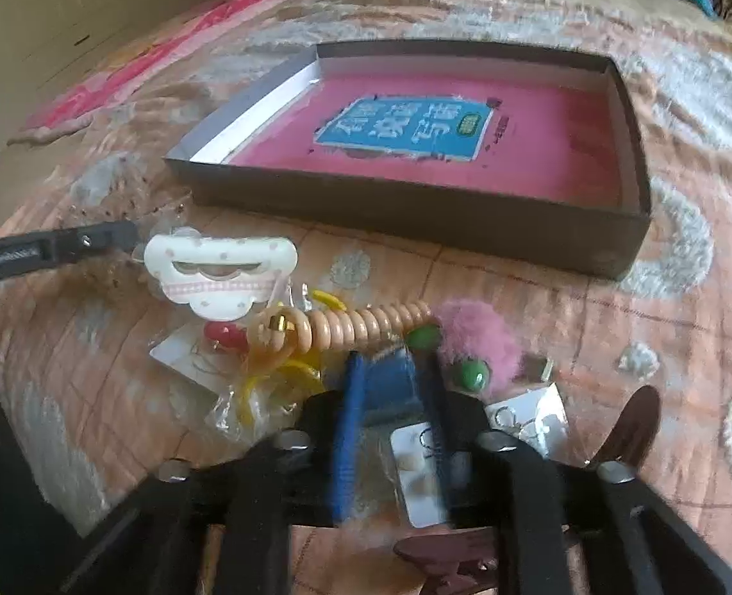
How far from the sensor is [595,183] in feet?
0.66

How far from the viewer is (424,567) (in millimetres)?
101

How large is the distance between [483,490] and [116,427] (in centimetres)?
19.4

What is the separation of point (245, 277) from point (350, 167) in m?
0.11

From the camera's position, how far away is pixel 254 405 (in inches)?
5.83

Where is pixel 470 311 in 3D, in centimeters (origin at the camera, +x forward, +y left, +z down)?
(14.6, -4.0, 0.6)

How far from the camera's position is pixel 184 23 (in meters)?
1.01

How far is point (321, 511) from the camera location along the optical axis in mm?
68

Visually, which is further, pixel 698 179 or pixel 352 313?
pixel 698 179

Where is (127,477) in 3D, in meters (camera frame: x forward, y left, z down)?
(0.160, 0.124, 0.095)

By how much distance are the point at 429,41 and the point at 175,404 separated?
0.36 metres

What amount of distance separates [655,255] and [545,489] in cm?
16.5

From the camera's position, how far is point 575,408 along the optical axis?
13.8 centimetres

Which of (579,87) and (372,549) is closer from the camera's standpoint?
(372,549)

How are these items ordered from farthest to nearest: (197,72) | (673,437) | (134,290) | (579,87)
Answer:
(197,72) > (579,87) > (134,290) > (673,437)

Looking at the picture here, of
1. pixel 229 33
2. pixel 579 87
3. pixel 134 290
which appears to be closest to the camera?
pixel 134 290

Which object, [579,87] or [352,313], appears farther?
[579,87]

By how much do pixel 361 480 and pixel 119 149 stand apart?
1.497 feet

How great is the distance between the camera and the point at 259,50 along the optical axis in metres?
0.48

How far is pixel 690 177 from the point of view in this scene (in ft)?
0.61

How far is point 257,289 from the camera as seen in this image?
0.19 metres

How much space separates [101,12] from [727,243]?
278.9cm

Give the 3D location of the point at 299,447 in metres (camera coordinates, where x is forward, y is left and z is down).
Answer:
(0.079, 0.015, 0.032)
